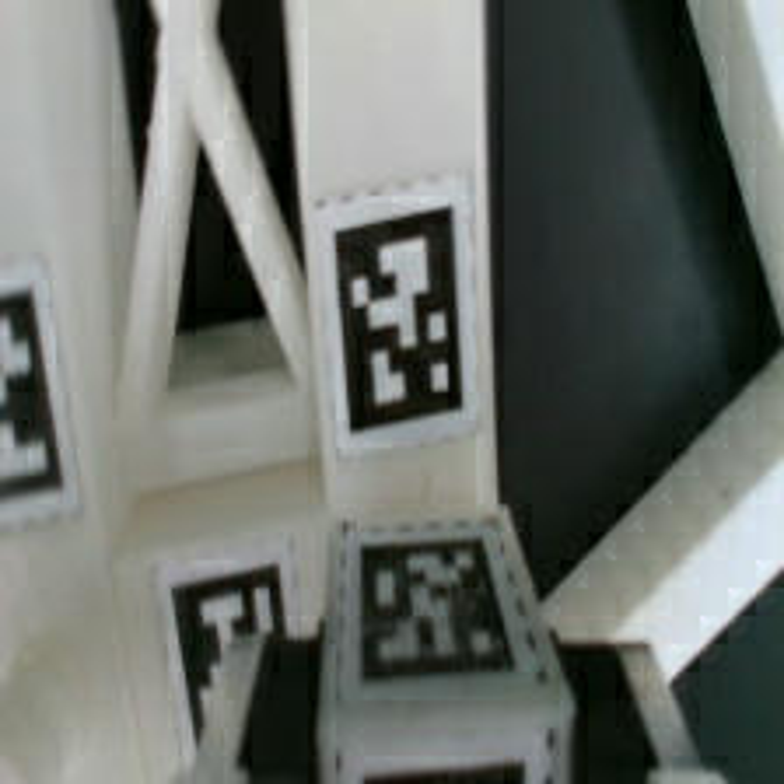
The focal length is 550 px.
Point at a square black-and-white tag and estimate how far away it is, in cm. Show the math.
Location: (397, 292)
Endpoints: (326, 321), (472, 312)
Size in pixels = sqrt((472 - 326)^2 + (321 - 312)^2) = 146 px
Actual size: about 2.4 cm
Distance = focal length * actual size / size in pixels = 550 * 2.4 / 146 = 9.0 cm
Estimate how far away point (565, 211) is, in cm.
18.6
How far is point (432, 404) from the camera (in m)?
0.094
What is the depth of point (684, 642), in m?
0.182
